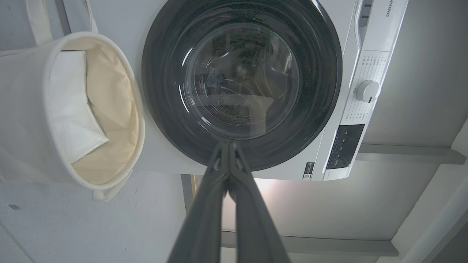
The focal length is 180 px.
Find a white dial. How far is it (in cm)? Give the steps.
Location: (367, 90)
Edge pixels: (363, 101), (370, 80)
Apparent size = √((370 - 363)² + (101 - 80)²) = 22 px
True size ≈ 5.1 cm
Depth = focal length × true size / apparent size = 180 × 5.1 / 22 = 41.7 cm
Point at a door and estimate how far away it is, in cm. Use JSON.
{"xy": [164, 91], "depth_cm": 46.4}
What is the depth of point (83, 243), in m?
0.566
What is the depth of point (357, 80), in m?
0.424
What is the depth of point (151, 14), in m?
0.418
